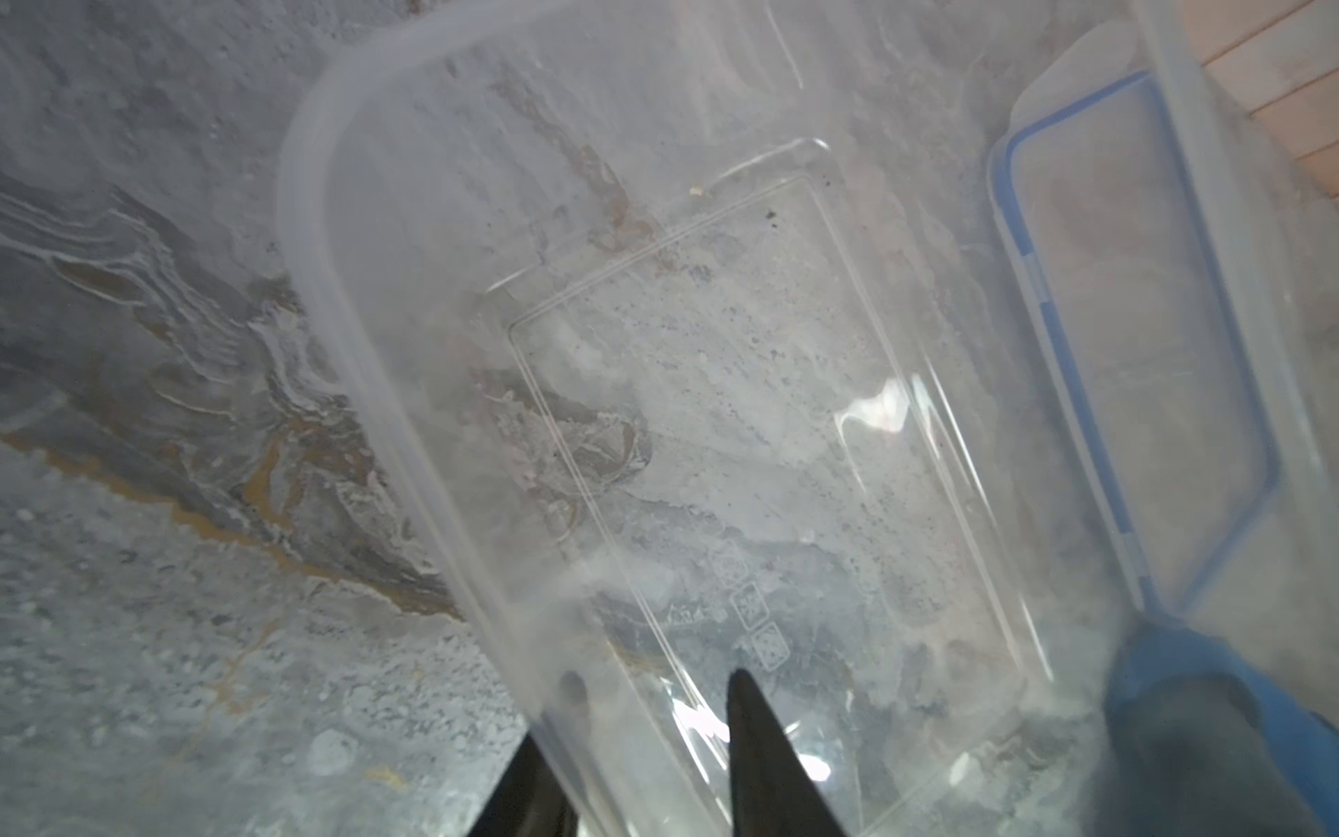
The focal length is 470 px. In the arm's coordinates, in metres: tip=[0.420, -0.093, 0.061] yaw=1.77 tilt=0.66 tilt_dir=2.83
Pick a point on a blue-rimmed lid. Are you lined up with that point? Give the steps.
Blue-rimmed lid: at (1090, 187)
Spot straight below the gripper: (603, 626)
Gap right in the image ≈ 0.242 m
Gap up in the image ≈ 0.172 m
Image right, in the arm's axes = (cos(yaw), sin(yaw)) = (cos(1.77), sin(1.77)) = (-0.198, 0.980)
Image up, in the arm's axes = (-sin(yaw), cos(yaw)) = (-0.980, -0.198)
Move = gap right * image right + gap up * image up = 0.242 * (-0.198, 0.980) + 0.172 * (-0.980, -0.198) = (-0.216, 0.203) m
Target = tip + move = (0.420, -0.093) + (-0.216, 0.203) = (0.204, 0.110) m
Length of the move = sqrt((-0.216)^2 + 0.203^2) = 0.296 m
Lined up (within 0.02 m)? 0.296 >= 0.02, so no
